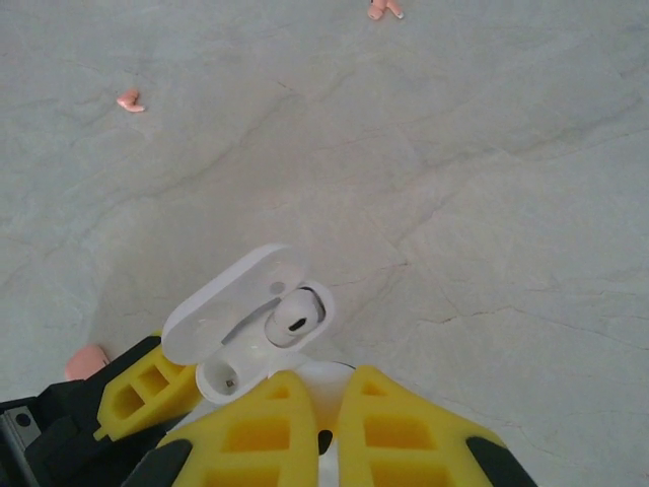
(1) Tell me the distance from the viewpoint to the bench at [487, 183].
A. 0.308 m B. 0.556 m
Solution: A
(2) Looking at this photo, what's the depth of the pink earbud at [128, 99]?
A. 0.418 m B. 1.786 m C. 0.864 m
Solution: A
(3) How far is the surface at [488, 202] from where the picture was taken?
A. 0.307 m B. 0.155 m C. 0.608 m D. 0.078 m
Solution: A
(4) How far from the camera would you say the surface at [446, 435] is?
A. 0.042 m B. 0.094 m C. 0.063 m D. 0.141 m
Solution: C
(5) i need the depth for the surface at [375, 153]
A. 0.338 m B. 0.561 m
Solution: A
(6) Taking the surface at [435, 424] as the closer one, how much farther is the surface at [297, 148]?
A. 1.166 m B. 0.294 m C. 0.586 m D. 0.148 m
Solution: B
